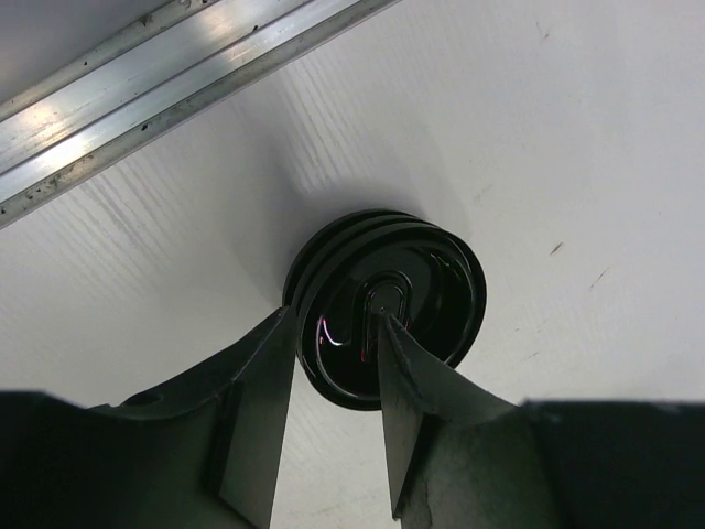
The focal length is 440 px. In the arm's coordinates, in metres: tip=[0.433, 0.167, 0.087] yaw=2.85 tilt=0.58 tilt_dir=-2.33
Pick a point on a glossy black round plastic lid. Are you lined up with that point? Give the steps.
Glossy black round plastic lid: pixel (376, 261)
Going straight down, the gripper lands at: (317, 283)
Gap right in the image ≈ 0.027 m
Gap up in the image ≈ 0.005 m
Image right, in the arm's axes = (cos(yaw), sin(yaw)) = (cos(2.85), sin(2.85)) = (-0.958, 0.287)
Image up, in the arm's axes = (-sin(yaw), cos(yaw)) = (-0.287, -0.958)
Move = gap right × image right + gap up × image up = 0.027 × (-0.958, 0.287) + 0.005 × (-0.287, -0.958) = (-0.027, 0.003) m
Target = tip + move = (0.433, 0.167) + (-0.027, 0.003) = (0.406, 0.170) m
Distance to move = √((-0.027)² + 0.003²) = 0.027 m
Lined up (within 0.02 m)? 0.027 ≥ 0.02, so no
